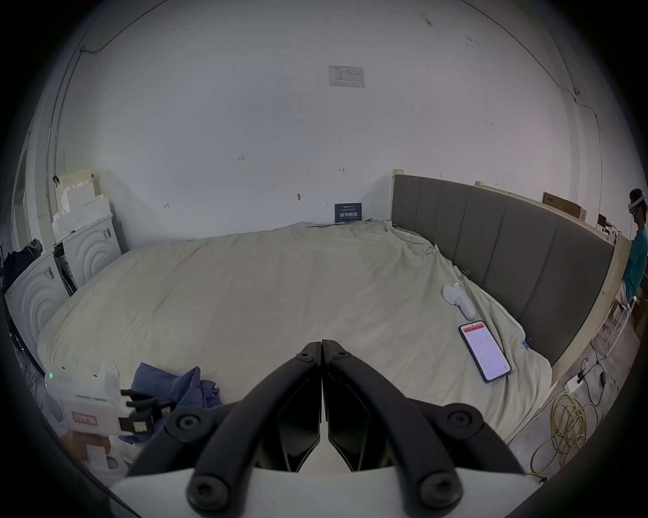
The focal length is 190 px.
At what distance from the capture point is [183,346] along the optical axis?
0.354 meters

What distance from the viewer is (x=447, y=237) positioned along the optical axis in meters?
0.608

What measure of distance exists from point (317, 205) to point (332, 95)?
0.715m

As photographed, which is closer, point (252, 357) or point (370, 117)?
point (252, 357)

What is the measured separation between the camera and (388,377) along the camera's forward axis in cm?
30.4

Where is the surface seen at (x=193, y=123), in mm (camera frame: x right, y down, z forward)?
(-844, -873, 834)

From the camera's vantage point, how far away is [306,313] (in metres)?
0.470

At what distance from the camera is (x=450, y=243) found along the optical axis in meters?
0.593

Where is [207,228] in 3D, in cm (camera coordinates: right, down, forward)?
(-81.0, -21.3, 115.6)

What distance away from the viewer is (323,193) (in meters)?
1.151

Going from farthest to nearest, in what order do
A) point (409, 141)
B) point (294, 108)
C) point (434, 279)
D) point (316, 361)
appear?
point (409, 141) → point (294, 108) → point (434, 279) → point (316, 361)

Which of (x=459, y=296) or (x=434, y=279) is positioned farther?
(x=434, y=279)

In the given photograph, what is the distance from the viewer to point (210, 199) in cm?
107.7

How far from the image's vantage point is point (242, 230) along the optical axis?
119.3 centimetres

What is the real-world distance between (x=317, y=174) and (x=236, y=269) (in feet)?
2.470

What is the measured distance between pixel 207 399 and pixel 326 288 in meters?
0.416

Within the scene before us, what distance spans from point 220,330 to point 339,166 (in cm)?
106.3

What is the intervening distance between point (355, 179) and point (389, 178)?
0.233m

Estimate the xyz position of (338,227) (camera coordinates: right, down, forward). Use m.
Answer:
(0.080, -0.180, 1.075)

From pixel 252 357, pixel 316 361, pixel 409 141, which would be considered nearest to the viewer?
pixel 316 361

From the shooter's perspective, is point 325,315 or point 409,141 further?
point 409,141

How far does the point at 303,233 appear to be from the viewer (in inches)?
39.89

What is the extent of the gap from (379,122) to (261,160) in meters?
0.768
